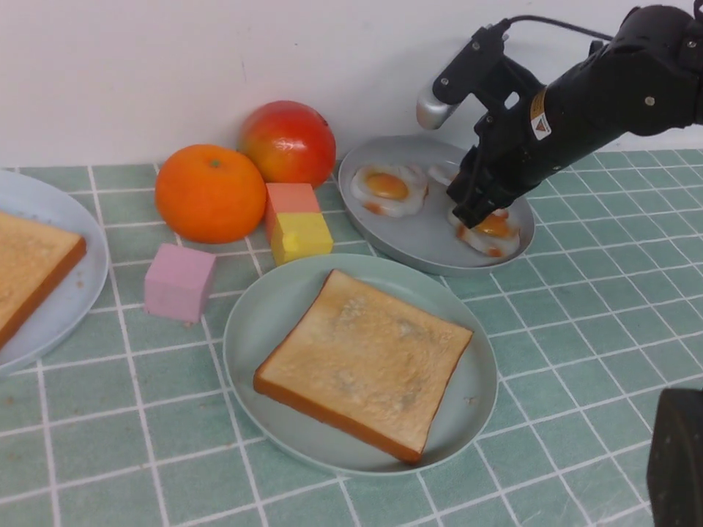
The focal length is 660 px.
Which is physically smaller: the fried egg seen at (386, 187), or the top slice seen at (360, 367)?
fried egg
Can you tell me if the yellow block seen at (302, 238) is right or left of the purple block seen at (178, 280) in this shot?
right
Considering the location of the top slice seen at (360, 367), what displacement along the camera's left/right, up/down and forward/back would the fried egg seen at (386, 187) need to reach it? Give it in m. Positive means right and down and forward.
(-0.001, 0.138, -0.174)
